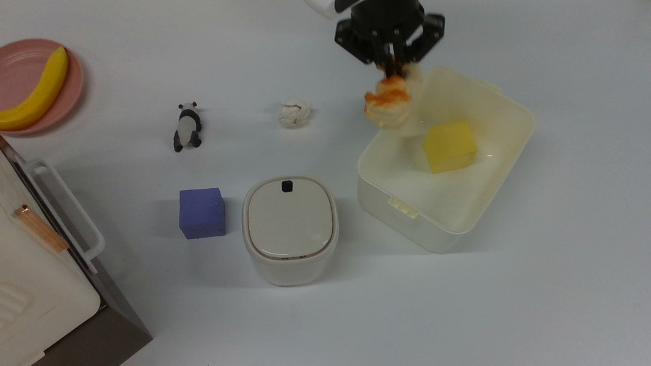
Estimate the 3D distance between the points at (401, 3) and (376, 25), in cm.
3.6
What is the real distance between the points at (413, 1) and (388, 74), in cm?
12.7
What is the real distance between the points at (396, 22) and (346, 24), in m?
0.078
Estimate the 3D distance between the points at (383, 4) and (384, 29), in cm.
6.6
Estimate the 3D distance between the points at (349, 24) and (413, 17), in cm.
7.7
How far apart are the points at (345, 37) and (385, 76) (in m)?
0.087
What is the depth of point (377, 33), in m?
0.622
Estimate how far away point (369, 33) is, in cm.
62.4
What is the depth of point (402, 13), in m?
0.576
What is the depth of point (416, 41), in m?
0.660
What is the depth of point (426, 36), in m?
0.624
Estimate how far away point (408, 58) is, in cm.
67.0
